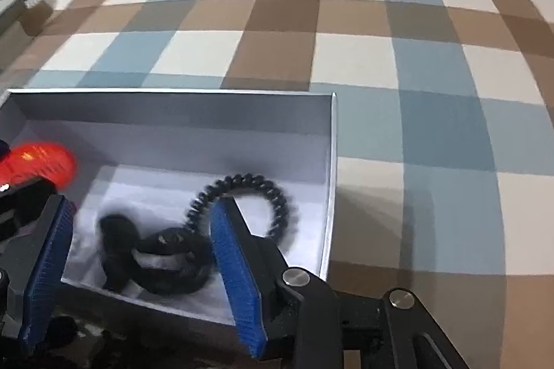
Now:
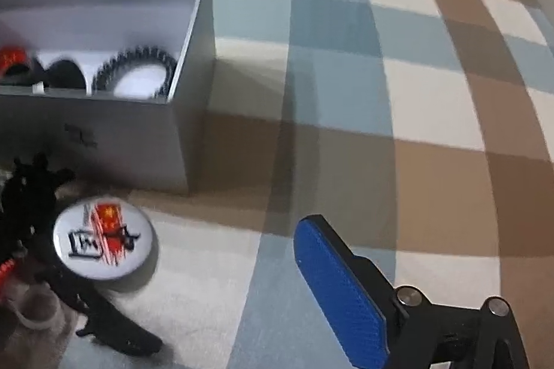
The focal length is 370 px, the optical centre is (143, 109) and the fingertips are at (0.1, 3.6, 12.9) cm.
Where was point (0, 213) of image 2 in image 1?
out of view
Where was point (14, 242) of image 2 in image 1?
out of view
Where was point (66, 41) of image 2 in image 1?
[153, 159]
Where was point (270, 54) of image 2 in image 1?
[385, 179]
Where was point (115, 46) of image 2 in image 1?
[214, 171]
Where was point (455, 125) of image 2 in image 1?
out of view
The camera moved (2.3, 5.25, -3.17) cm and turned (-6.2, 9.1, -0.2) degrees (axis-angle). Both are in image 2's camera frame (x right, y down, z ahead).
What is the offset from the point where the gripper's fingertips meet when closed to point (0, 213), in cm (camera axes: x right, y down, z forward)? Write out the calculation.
Match in image 1: out of view, so can't triangulate
Depth by eye ≈ 16.8 cm
Right of the camera ≈ -7.0 cm
Down from the camera ≈ 5.1 cm
Offset = (right, down, depth) - fingertips = (-7.0, 5.1, 16.8) - (0.1, 3.6, 12.9) = (-7.1, 1.5, 3.9) cm
Would the fingertips close on that exact spot? no
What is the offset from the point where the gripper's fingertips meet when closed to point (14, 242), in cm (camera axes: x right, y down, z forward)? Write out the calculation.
Match in image 1: out of view, so can't triangulate
Depth by eye ≈ 15.4 cm
Right of the camera ≈ -5.9 cm
Down from the camera ≈ 6.1 cm
Offset = (right, down, depth) - fingertips = (-5.9, 6.1, 15.4) - (0.1, 3.6, 12.9) = (-6.0, 2.5, 2.5) cm
Would the fingertips close on that exact spot? no
